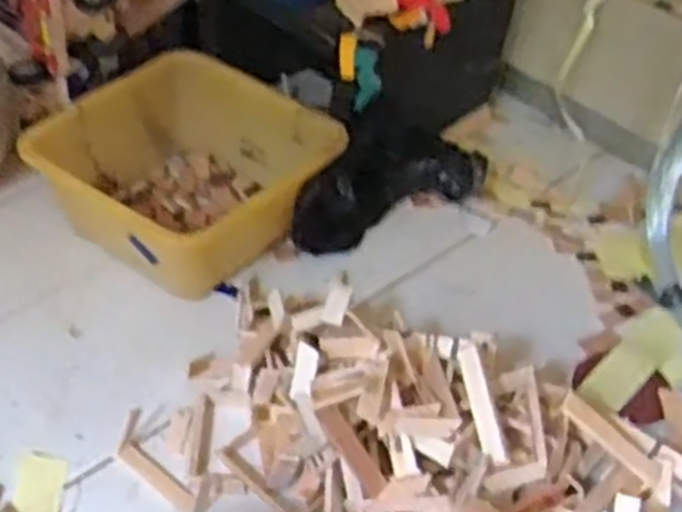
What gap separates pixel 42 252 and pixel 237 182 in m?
0.247

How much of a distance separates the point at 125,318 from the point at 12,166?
0.911 ft

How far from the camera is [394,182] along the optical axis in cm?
109.6

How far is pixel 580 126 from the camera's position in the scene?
1229 mm

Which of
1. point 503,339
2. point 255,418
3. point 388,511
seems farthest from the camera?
point 503,339

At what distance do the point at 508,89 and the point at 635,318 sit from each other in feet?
1.328

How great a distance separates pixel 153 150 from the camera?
111.1 centimetres

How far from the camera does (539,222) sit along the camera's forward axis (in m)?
1.107

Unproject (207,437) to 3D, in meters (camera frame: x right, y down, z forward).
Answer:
(-0.125, 0.170, 0.843)

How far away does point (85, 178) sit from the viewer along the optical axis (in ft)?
3.411

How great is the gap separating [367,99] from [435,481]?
0.455m

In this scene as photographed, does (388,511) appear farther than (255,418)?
No

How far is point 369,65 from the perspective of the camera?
1032 mm

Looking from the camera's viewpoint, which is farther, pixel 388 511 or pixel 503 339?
pixel 503 339

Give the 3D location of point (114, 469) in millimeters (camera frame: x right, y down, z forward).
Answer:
(-208, 196, 812)

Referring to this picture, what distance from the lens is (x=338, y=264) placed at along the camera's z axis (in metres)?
1.046

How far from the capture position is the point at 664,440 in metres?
0.885

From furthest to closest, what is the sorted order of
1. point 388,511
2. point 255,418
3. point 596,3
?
point 596,3, point 255,418, point 388,511

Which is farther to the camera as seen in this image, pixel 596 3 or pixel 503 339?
pixel 596 3

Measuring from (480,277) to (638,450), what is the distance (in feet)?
0.883

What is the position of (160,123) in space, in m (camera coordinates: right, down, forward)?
(-0.218, -0.157, 1.114)

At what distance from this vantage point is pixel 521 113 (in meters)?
1.256

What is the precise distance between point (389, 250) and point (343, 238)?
0.193ft
